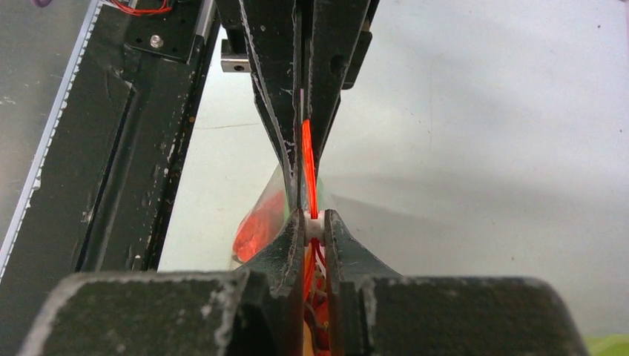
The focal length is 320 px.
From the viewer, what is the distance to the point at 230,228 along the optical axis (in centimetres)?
36.4

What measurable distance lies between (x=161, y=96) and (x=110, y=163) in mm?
94

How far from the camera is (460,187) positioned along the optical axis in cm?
44.6

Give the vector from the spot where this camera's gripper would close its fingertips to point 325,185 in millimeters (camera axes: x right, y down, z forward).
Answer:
(11, -9, 250)

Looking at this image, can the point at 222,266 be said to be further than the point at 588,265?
No

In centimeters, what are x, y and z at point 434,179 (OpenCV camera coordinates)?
(16.1, 0.0, 43.8)

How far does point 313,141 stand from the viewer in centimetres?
14.9

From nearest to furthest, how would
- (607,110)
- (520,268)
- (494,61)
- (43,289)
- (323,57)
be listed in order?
1. (323,57)
2. (43,289)
3. (520,268)
4. (494,61)
5. (607,110)

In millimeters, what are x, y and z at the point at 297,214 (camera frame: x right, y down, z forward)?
(-8, 15, 132)

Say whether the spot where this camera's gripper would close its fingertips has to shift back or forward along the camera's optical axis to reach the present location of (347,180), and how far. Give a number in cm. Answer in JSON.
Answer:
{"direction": "forward", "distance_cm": 25.8}

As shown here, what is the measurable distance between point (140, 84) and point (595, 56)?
28.70 inches

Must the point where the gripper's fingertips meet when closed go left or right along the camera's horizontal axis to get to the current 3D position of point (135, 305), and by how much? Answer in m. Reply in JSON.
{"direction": "left", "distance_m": 0.018}

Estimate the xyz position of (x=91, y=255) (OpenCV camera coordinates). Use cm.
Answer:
(-23.1, 7.8, 32.3)

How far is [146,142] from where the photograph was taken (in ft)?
1.169

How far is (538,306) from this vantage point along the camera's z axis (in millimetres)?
33

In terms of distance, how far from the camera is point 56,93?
342 mm

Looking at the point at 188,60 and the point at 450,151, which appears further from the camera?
the point at 450,151

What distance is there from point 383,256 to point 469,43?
360mm

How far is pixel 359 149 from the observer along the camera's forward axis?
419mm

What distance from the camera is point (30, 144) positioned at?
1.077 ft

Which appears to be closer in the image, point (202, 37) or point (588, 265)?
point (202, 37)

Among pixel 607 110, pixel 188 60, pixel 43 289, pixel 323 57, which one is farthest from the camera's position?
pixel 607 110

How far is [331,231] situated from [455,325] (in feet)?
0.262

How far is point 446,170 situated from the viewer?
44.5 centimetres

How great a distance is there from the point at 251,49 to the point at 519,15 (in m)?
0.593

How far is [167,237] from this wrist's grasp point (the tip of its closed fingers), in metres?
0.260

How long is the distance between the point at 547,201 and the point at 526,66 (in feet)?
0.727
